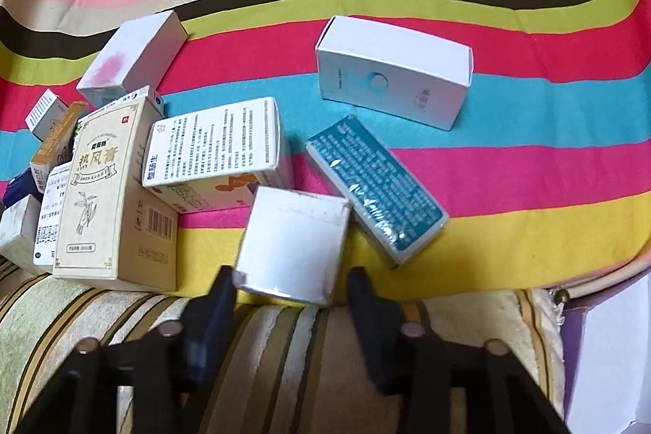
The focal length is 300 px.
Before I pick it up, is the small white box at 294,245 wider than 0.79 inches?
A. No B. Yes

B

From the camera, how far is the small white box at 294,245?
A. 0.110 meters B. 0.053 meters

A

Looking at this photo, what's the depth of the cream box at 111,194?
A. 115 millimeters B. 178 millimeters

A

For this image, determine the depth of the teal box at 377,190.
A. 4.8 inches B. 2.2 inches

A

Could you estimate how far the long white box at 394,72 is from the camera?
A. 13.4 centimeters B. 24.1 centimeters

A

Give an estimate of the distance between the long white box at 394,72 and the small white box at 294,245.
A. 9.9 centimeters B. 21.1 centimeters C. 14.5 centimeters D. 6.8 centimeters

A

